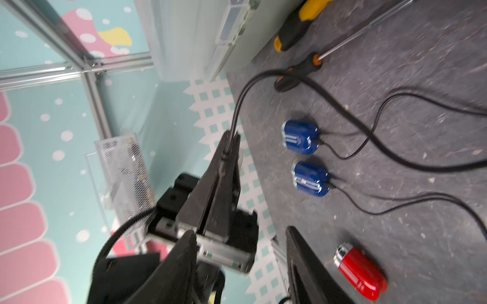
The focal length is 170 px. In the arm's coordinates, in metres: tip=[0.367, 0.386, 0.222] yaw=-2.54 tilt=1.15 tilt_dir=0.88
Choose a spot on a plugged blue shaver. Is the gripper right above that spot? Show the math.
Plugged blue shaver: pixel (310, 176)
Going straight down, the gripper lands at: (440, 142)
Offset right in the image ≈ -0.090 m
Offset up in the image ≈ -0.130 m
Image right, in the arm's axes = (cos(yaw), sin(yaw)) = (cos(-2.54), sin(-2.54)) = (-0.824, -0.566)
Image up, in the arm's axes = (-sin(yaw), cos(yaw)) = (0.566, -0.824)
Move = offset right × image right + offset up × image up = -0.090 × (-0.824, -0.566) + (-0.130) × (0.566, -0.824) = (0.001, 0.158) m
New position = tip + move = (0.367, 0.386) + (0.001, 0.158) = (0.368, 0.544) m
Length of the move = √(0.001² + 0.158²) = 0.158 m
Lined up (within 0.02 m)? 0.158 ≥ 0.02, so no
